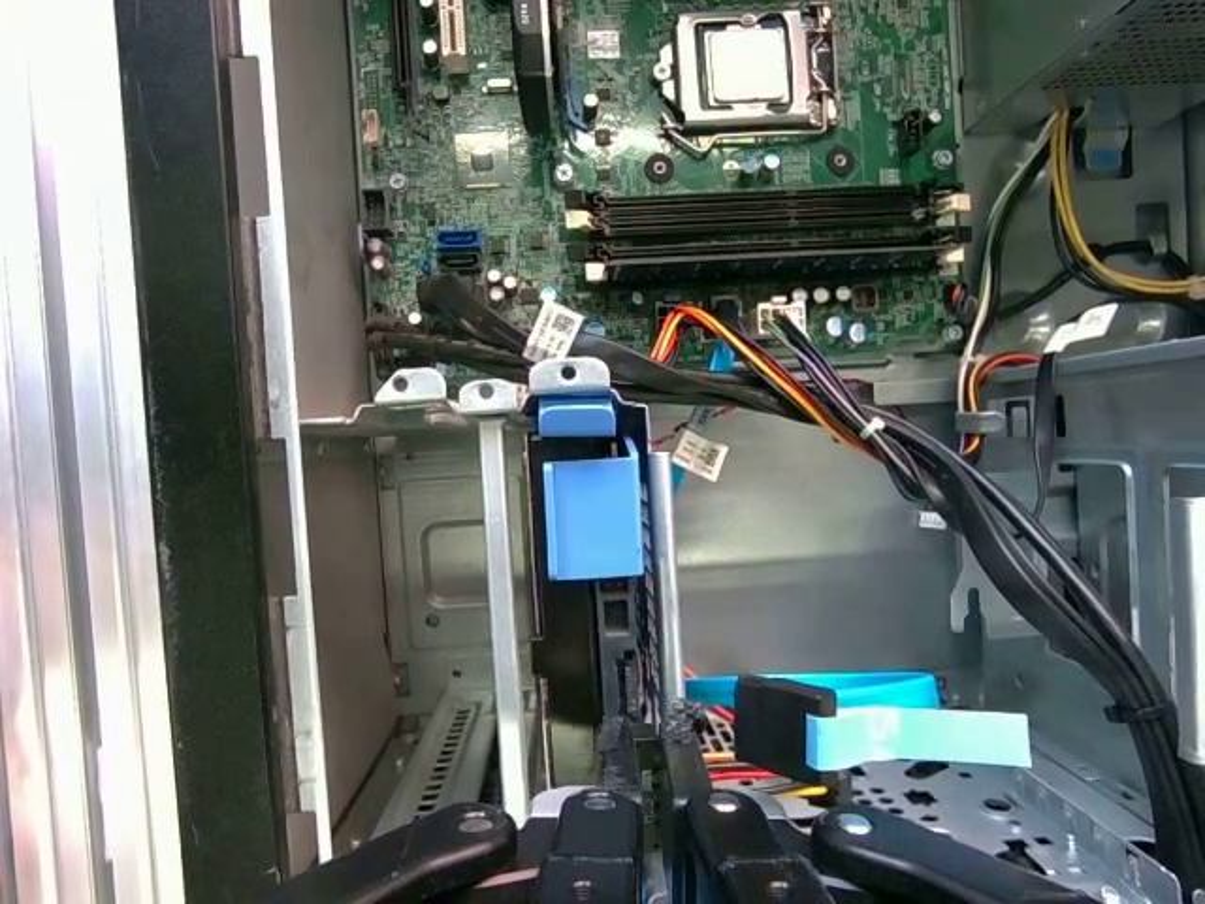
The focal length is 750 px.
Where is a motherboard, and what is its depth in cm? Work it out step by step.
Location: (622, 161)
Opposite edges: (360, 180), (957, 180)
Size in pixels = 957 − 360 = 597 px
True size ≈ 24.4 cm
Distance from the camera = focal length × true size ÷ size in pixels = 750 × 24.4 ÷ 597 = 30.7 cm
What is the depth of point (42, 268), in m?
0.31
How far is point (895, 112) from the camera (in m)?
0.31
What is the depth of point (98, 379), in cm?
31.2
